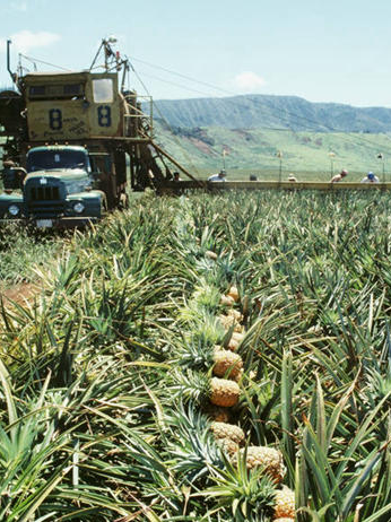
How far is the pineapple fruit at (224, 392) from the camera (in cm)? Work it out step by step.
Opposite edges: (209, 392), (240, 392)
Physical size: about 14.4 cm
Size in the image = 240 - 209 = 31 px
Focal length: about 510 px
Distance = focal length * physical size / size in the image = 510 * 14.4 / 31 = 236.9 cm
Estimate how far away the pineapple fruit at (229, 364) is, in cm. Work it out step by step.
Opposite edges: (226, 349), (226, 379)
Physical size: about 14.9 cm
Size in the image = 379 - 349 = 30 px
Distance = focal length * physical size / size in the image = 510 * 14.9 / 30 = 253.3 cm
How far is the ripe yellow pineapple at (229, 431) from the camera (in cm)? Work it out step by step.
Opposite edges: (210, 427), (244, 437)
Physical size: about 14.8 cm
Size in the image = sqrt((244 - 210)^2 + (437 - 427)^2) = 35 px
Distance = focal length * physical size / size in the image = 510 * 14.8 / 35 = 215.7 cm
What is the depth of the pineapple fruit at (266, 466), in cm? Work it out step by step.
Opposite edges: (245, 450), (285, 470)
Physical size: about 16.5 cm
Size in the image = sqrt((285 - 245)^2 + (470 - 450)^2) = 45 px
Distance = focal length * physical size / size in the image = 510 * 16.5 / 45 = 187.0 cm
